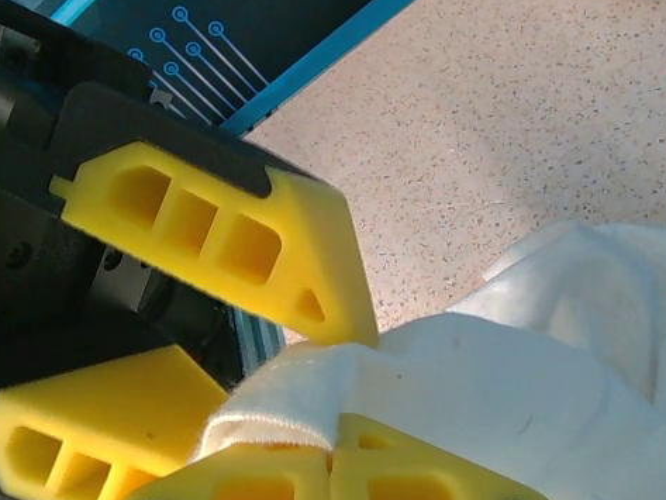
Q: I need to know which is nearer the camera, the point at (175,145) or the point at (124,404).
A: The point at (175,145).
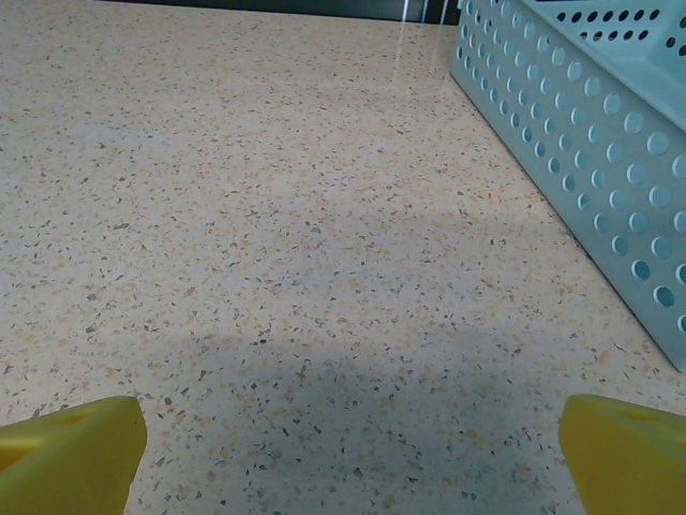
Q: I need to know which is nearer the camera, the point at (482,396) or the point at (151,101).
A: The point at (482,396).
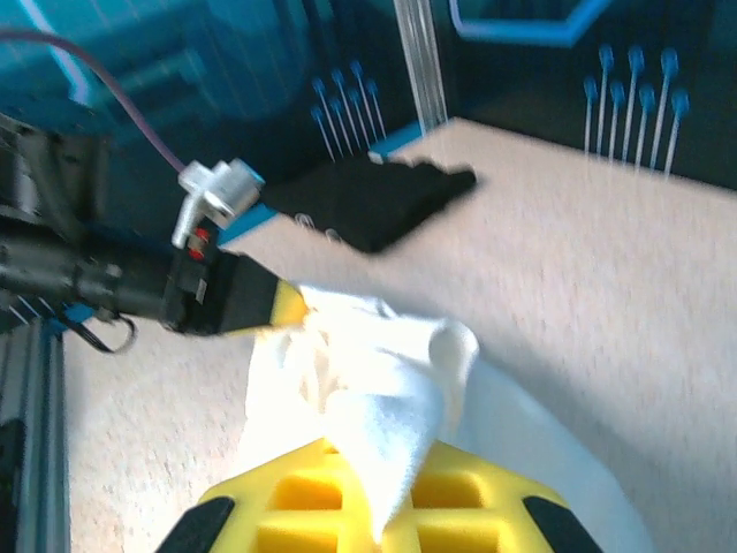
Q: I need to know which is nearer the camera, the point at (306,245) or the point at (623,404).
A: The point at (623,404).
